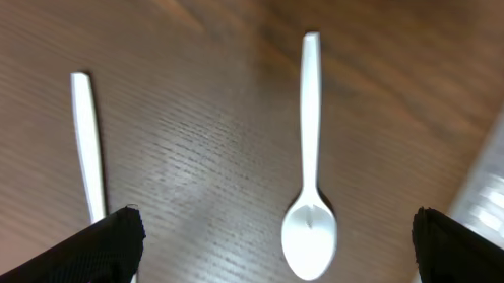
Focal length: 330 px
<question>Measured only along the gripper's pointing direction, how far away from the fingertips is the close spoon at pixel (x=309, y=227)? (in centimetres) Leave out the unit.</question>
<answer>9.4</answer>
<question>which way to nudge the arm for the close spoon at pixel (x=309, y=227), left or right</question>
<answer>right</answer>
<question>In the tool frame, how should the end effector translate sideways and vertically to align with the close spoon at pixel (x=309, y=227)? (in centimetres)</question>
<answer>right: 2.4 / down: 9.7</answer>
